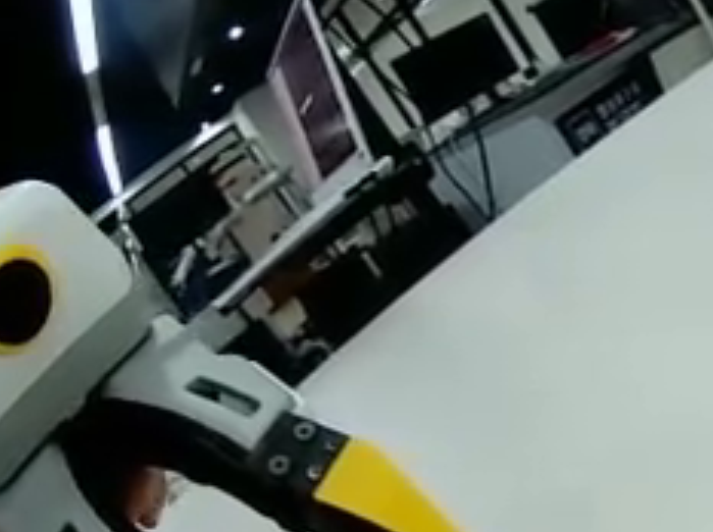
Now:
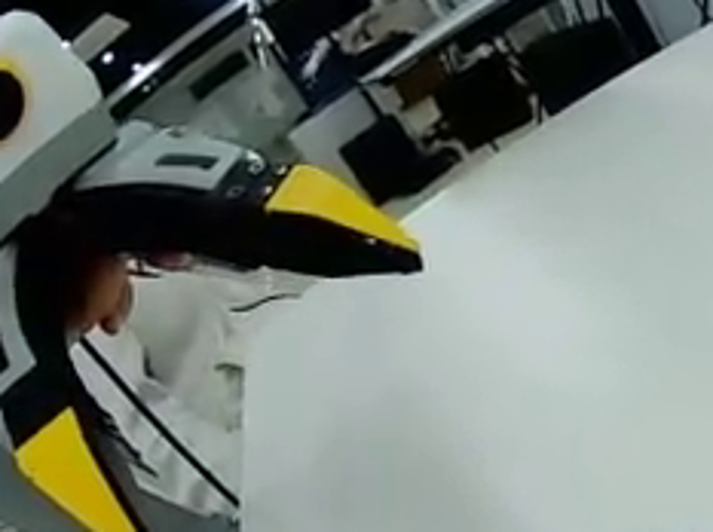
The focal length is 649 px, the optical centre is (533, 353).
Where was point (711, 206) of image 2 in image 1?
[440, 404]
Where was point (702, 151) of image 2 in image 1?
[447, 355]
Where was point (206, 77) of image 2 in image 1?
hidden
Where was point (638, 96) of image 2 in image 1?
[420, 306]
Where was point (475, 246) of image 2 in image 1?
hidden
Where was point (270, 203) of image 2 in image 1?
moved
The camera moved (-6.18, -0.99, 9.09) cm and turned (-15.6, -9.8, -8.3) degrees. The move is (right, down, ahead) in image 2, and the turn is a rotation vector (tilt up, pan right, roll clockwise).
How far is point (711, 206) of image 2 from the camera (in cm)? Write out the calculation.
Same point in image 1: (440, 404)
Lens distortion: too large to triangulate
Estimated depth: about 26.2 cm
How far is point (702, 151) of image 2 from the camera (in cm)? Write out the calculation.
Same point in image 1: (447, 355)
Lens distortion: too large to triangulate
Estimated depth: about 31.1 cm
